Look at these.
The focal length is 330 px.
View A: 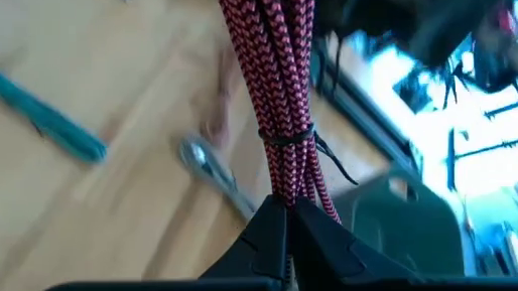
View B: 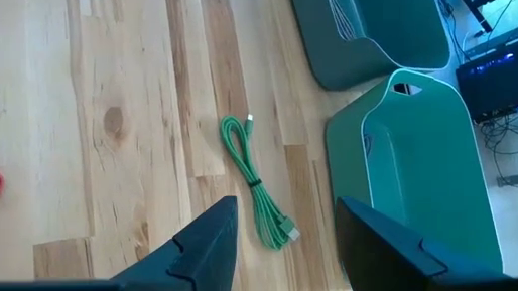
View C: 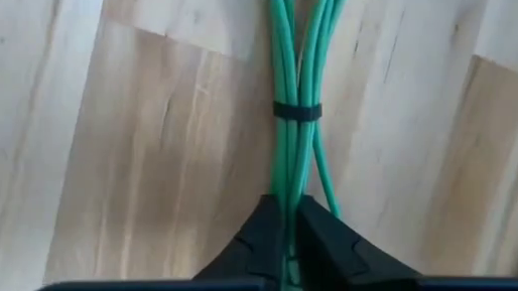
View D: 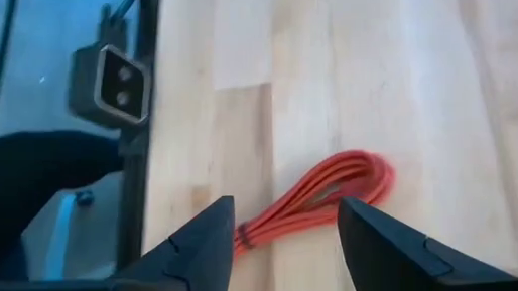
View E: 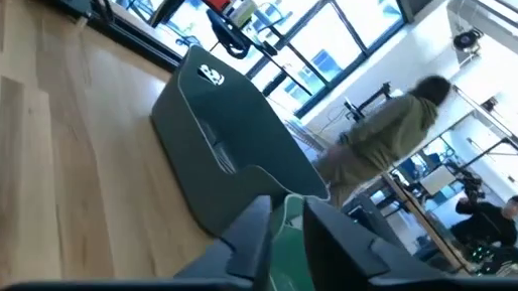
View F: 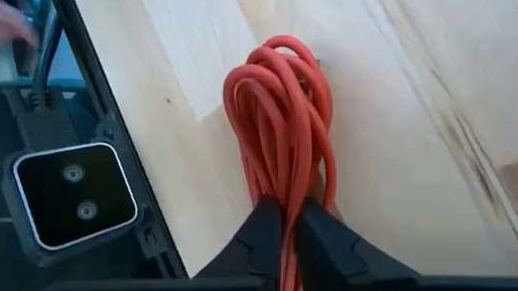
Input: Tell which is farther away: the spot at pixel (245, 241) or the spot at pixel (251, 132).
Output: the spot at pixel (251, 132)
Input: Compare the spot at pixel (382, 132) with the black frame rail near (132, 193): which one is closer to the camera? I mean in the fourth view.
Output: the spot at pixel (382, 132)
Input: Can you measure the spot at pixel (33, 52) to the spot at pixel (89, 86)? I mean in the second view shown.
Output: 5.2 cm
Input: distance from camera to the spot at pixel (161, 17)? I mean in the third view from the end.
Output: 27.7 cm
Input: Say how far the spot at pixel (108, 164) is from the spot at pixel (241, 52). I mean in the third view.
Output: 5.0 cm
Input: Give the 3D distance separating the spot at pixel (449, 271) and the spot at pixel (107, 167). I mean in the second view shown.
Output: 29.4 cm
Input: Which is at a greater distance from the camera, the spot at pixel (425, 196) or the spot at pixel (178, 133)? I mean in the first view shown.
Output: the spot at pixel (425, 196)
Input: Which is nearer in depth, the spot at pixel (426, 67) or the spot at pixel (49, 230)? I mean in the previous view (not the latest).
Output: the spot at pixel (49, 230)
